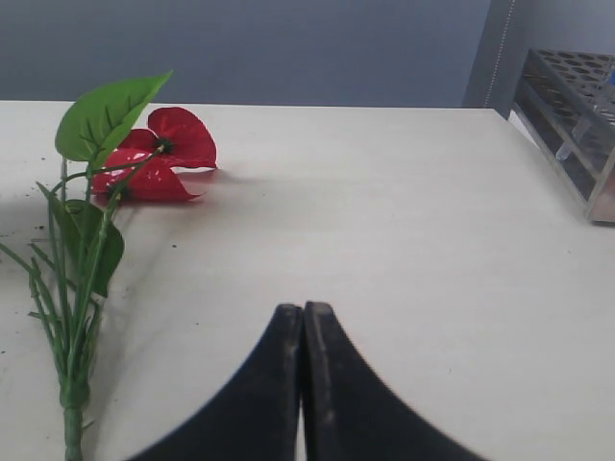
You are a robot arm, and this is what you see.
depth of point [184, 36]
Use mm.
914 millimetres

Point [53, 50] is how far from the camera (mm)?
889 millimetres

Distance to point [458, 289] exceeds distance to point [50, 301] by how much (mm)?
52 millimetres

Which lies at the greater depth: point [233, 333] or point [277, 386]?
point [233, 333]

How far from the camera would you say point [387, 272] is (mm)?
402 millimetres

